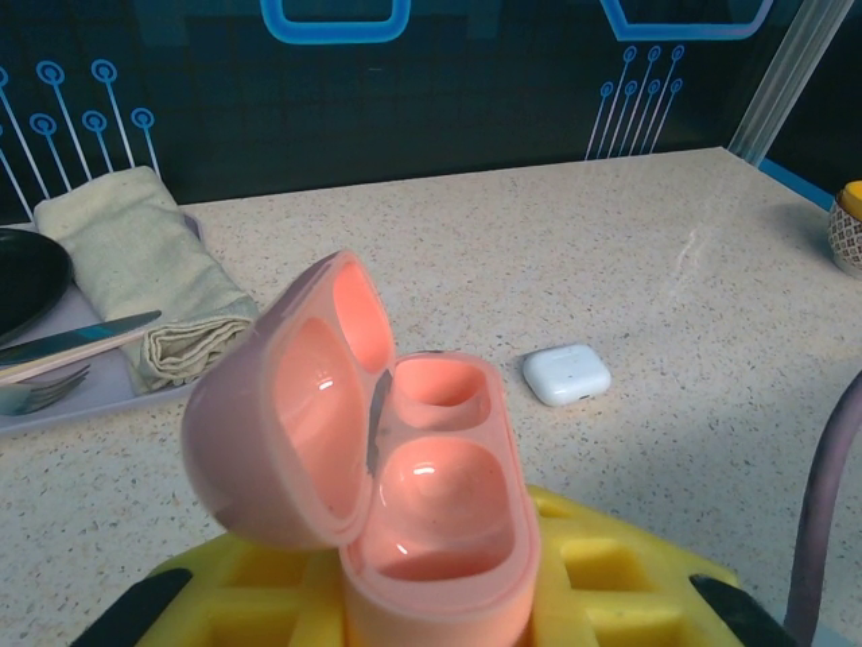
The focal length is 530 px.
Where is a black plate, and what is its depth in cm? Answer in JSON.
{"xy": [20, 276], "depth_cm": 38.9}
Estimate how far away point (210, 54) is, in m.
0.441
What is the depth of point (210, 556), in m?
0.070
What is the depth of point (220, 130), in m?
0.483
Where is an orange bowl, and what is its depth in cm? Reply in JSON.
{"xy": [850, 229], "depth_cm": 50.5}
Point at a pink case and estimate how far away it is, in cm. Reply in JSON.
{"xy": [404, 499], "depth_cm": 6.6}
